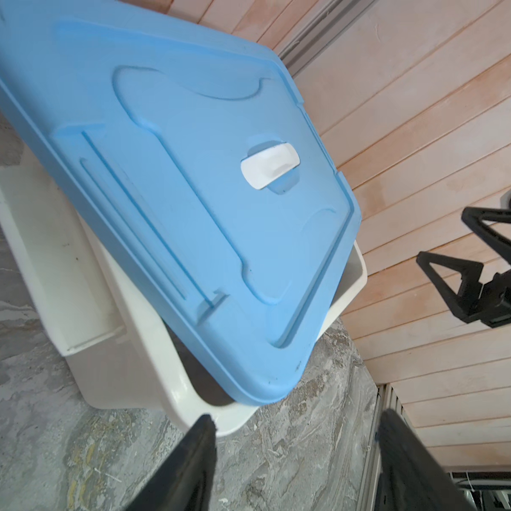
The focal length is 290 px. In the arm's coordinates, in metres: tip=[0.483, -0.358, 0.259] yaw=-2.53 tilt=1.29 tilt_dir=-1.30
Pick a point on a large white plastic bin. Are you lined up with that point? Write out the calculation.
Large white plastic bin: pixel (104, 327)
Going straight down, the gripper lands at: (54, 475)
Gap right in the image ~ -0.042 m, after correcting for the viewing angle (in raw pixels, the point is right of the landing spot)
Gap up in the image ~ 0.048 m
Image right, in the arm's axes = (cos(yaw), sin(yaw)) = (cos(-2.53), sin(-2.53)) = (-0.819, -0.574)
Image up, in the arm's axes = (-sin(yaw), cos(yaw)) = (0.574, -0.819)
Move = gap right * image right + gap up * image up = -0.042 * (-0.819, -0.574) + 0.048 * (0.574, -0.819) = (0.062, -0.015) m
Goal = tip + move = (0.483, -0.358) + (0.062, -0.015) = (0.545, -0.373) m
Length of the move = sqrt(0.062**2 + (-0.015)**2) = 0.064 m
Lined up (within 0.02 m)? 0.064 >= 0.02, so no
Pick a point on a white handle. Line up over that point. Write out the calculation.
White handle: pixel (275, 160)
Going straight down, the gripper lands at: (54, 475)
Gap right in the image ~ 0.025 m
Gap up in the image ~ 0.213 m
Image right, in the arm's axes = (cos(yaw), sin(yaw)) = (cos(-2.53), sin(-2.53)) = (-0.819, -0.574)
Image up, in the arm's axes = (-sin(yaw), cos(yaw)) = (0.574, -0.819)
Move = gap right * image right + gap up * image up = 0.025 * (-0.819, -0.574) + 0.213 * (0.574, -0.819) = (0.102, -0.189) m
Goal = tip + move = (0.483, -0.358) + (0.102, -0.189) = (0.585, -0.547) m
Length of the move = sqrt(0.102**2 + (-0.189)**2) = 0.215 m
Lined up before moving (within 0.02 m)? 0.215 >= 0.02, so no
